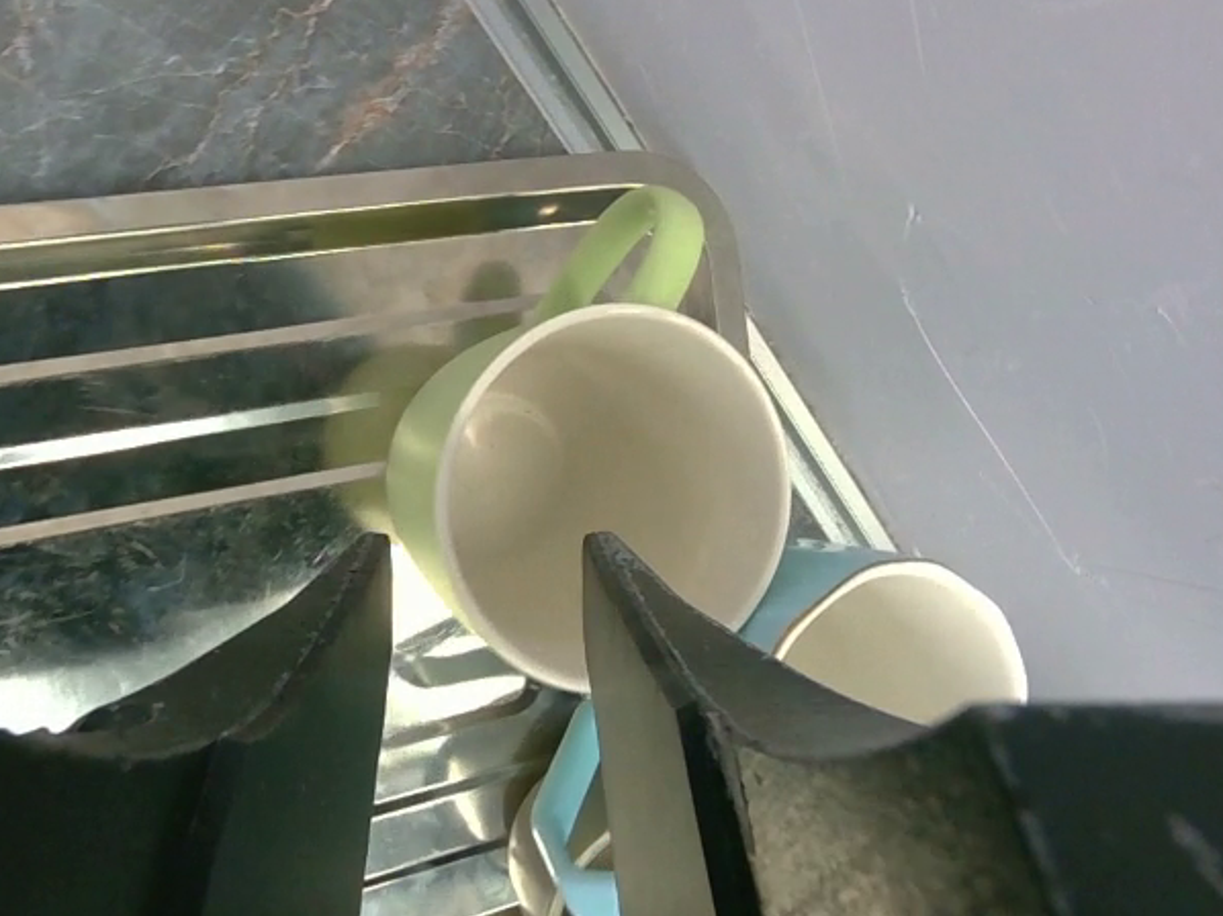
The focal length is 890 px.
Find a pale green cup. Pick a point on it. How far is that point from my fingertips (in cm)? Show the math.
Where the fingertips would meet: pixel (489, 550), depth ≈ 14.9 cm
Pale green cup: pixel (557, 467), depth ≈ 27.2 cm
Ahead = object depth − fingertip depth = 27.2 − 14.9 = 12.3 cm
Right of the fingertips ≈ 2.0 cm
Down from the fingertips ≈ -1.2 cm
Distance = √(ahead² + right² + down²) = √(12.3² + 2.0² + (-1.2)²) = 12.5 cm
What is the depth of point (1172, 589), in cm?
26.9
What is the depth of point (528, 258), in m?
0.281
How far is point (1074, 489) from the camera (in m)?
0.274
